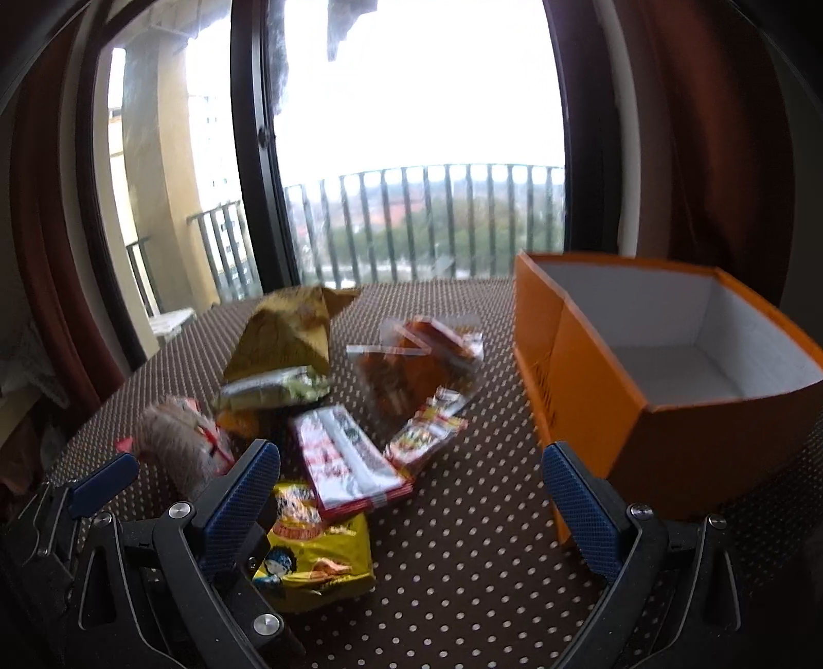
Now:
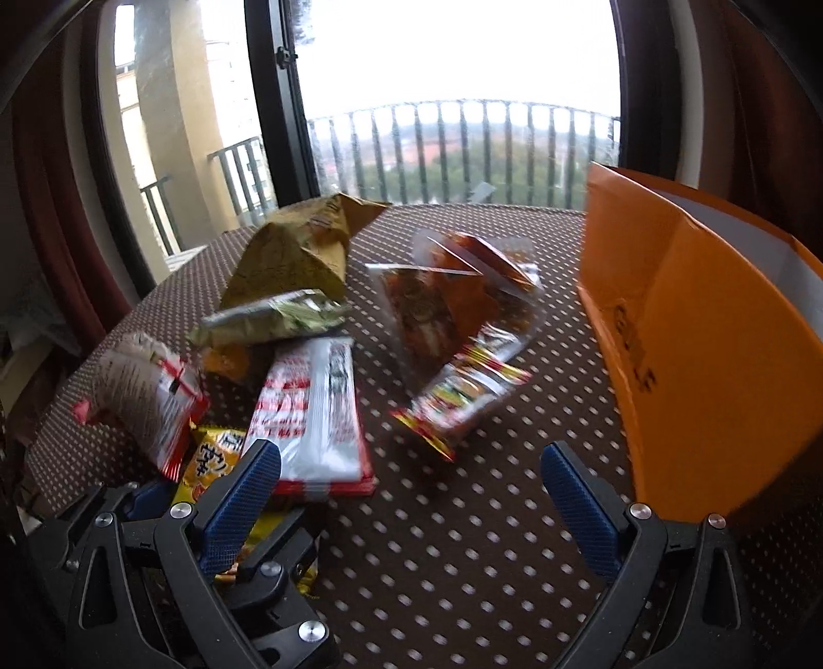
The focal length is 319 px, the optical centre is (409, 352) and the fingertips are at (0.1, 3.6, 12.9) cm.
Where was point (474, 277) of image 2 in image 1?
[426, 356]
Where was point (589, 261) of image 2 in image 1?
[519, 330]
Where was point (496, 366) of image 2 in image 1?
[445, 418]
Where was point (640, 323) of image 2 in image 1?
[547, 380]
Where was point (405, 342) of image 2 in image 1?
[378, 405]
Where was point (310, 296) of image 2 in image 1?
[305, 373]
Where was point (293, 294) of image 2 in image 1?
[292, 372]
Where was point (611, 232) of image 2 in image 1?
[529, 310]
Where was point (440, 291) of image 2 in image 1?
[402, 367]
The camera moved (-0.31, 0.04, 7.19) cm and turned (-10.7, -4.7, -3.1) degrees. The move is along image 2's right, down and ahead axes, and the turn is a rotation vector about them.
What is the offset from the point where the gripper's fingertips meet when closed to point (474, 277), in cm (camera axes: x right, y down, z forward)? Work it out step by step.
Same point in image 1: (426, 356)
Lens distortion: too large to triangulate
Depth by eye ≈ 20.4 cm
Right of the camera ≈ 4.3 cm
Down from the camera ≈ -4.9 cm
Offset = (right, down, depth) − fingertips = (4.3, -4.9, 20.4) − (0.1, 3.6, 12.9) = (4.2, -8.5, 7.5) cm
Between the fingers? no
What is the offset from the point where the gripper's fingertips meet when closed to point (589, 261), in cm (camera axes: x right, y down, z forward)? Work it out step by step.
Same point in image 1: (519, 330)
Lens distortion: too large to triangulate
Depth by eye ≈ 20.1 cm
Right of the camera ≈ 13.3 cm
Down from the camera ≈ -6.7 cm
Offset = (right, down, depth) − fingertips = (13.3, -6.7, 20.1) − (0.1, 3.6, 12.9) = (13.2, -10.3, 7.2) cm
Between the fingers? no
